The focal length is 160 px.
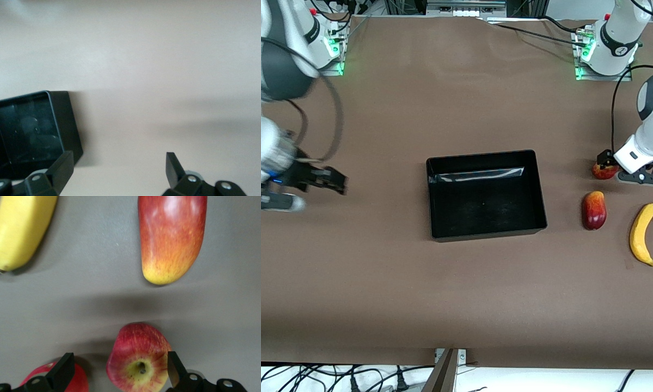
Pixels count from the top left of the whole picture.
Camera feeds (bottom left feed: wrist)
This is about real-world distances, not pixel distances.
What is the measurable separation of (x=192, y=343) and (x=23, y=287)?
0.229 meters

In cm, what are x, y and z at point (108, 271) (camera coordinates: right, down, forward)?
(-2.9, -3.0, 19.2)

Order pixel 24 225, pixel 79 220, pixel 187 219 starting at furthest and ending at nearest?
pixel 79 220 > pixel 24 225 > pixel 187 219

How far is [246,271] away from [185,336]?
0.110 m

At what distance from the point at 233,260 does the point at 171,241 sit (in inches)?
4.14

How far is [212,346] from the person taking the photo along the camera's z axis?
21.0 cm

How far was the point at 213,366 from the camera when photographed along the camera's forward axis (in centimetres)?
21.6

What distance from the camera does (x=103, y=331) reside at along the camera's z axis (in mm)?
206

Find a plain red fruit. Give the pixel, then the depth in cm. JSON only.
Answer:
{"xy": [79, 382], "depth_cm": 18.1}

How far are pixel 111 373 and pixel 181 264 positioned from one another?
0.402 feet

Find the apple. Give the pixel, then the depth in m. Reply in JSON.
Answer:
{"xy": [138, 359], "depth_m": 0.151}

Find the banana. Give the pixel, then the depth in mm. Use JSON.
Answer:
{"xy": [22, 230], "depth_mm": 153}

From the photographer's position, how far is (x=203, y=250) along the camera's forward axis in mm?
189

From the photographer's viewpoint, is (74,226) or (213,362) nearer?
(74,226)

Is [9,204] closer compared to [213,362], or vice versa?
[9,204]

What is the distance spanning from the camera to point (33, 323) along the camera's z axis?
8.03 inches

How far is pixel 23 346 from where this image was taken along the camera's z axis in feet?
0.688

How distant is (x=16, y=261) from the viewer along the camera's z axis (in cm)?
16.6

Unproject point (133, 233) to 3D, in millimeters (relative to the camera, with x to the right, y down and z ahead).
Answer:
(2, -73, 185)

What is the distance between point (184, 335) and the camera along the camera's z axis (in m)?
0.207
